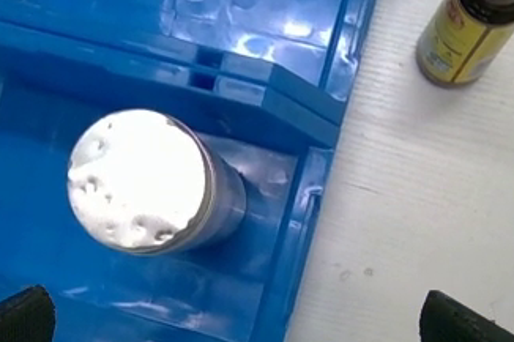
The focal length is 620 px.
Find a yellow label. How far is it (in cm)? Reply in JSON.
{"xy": [458, 46], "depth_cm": 31.9}
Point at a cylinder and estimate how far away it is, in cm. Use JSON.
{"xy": [150, 191], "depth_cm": 24.3}
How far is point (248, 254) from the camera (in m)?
0.39
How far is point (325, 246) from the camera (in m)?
0.39
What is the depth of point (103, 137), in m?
0.24
